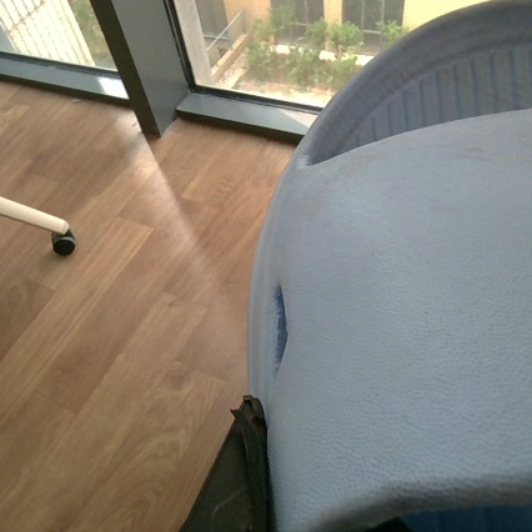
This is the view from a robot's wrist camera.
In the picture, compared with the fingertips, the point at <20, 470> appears lower.
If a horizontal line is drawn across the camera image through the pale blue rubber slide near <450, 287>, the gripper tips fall below it.
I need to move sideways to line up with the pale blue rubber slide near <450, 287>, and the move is 0.8 in to the right.
